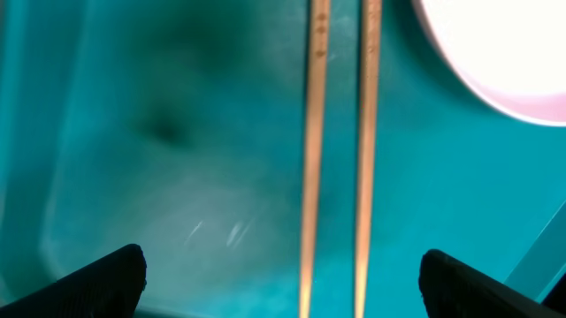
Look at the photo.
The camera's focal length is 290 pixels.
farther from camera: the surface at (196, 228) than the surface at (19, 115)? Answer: Yes.
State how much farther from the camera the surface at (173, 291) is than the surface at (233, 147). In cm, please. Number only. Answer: 2.4
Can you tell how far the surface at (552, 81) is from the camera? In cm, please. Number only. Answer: 13.4
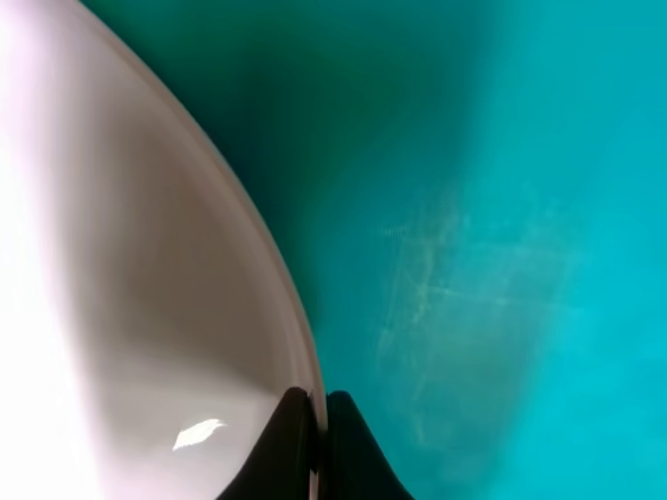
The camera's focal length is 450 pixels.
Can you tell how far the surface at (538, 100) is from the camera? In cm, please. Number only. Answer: 8.9
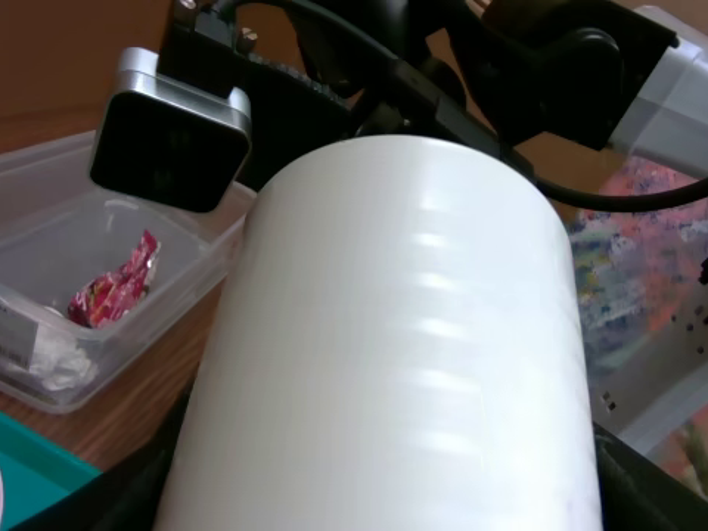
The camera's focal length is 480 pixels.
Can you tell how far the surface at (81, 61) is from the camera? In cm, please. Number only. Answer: 70.4
